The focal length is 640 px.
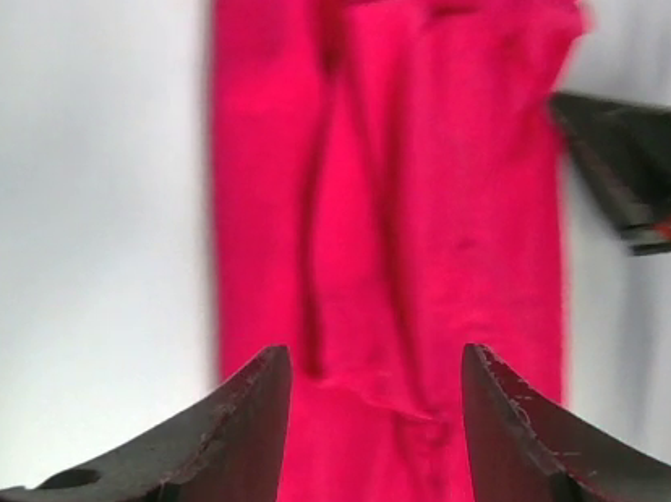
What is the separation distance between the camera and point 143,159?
217mm

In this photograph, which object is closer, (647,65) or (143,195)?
(143,195)

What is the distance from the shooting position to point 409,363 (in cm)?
25.7

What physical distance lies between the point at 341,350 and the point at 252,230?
0.180 feet

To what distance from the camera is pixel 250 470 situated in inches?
4.14

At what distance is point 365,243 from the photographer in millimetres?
247

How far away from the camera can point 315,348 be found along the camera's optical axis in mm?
234

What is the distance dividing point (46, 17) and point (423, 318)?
0.17 metres

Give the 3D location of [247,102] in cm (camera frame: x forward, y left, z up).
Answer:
(22.6, 3.1, 5.1)

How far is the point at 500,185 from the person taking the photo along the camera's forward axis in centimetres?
29.6

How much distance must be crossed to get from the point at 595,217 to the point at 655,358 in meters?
0.12

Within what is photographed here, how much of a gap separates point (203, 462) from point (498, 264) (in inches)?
9.30

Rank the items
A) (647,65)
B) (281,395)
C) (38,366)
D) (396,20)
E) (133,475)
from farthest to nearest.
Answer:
(647,65)
(396,20)
(38,366)
(281,395)
(133,475)

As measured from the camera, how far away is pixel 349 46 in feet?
0.76

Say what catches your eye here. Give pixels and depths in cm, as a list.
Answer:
- red shirt (407, 185): 24.9 cm

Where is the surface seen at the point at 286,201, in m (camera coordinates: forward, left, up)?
(0.232, 0.018, 0.018)

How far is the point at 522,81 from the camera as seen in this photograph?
29.8 centimetres

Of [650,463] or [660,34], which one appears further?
[660,34]
